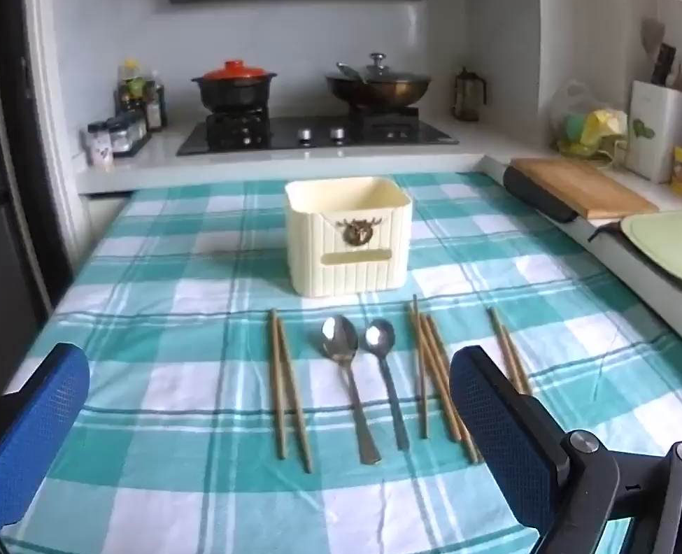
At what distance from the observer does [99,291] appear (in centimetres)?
57.7

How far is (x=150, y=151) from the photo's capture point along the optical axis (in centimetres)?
105.6

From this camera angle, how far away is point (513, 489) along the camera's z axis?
83mm

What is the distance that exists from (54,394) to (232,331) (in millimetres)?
446

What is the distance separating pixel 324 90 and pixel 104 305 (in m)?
1.178

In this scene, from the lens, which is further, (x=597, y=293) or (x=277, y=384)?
(x=597, y=293)

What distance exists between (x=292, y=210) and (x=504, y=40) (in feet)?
3.626

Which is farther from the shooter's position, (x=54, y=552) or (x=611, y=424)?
(x=611, y=424)

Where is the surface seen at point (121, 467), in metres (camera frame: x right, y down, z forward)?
(-0.190, 0.182, 0.332)

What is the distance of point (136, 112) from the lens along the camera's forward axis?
3.717ft

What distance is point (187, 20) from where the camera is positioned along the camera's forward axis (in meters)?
1.225

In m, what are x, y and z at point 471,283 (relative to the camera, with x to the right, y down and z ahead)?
(0.197, 0.013, 0.631)

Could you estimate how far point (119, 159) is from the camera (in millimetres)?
991

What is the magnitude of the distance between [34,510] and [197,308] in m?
0.344

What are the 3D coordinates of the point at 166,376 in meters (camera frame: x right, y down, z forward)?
(-0.189, 0.115, 0.445)

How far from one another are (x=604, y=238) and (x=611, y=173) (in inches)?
17.30

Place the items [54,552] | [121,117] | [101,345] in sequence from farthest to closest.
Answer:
[121,117], [101,345], [54,552]

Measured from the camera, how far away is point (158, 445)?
1.190 feet

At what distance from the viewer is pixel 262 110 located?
3.871 feet

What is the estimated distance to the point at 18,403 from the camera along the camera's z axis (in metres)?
0.073

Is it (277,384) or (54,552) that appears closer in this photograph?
(54,552)

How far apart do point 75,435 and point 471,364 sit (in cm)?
40.5

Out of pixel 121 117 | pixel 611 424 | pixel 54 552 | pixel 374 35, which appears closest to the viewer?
pixel 54 552
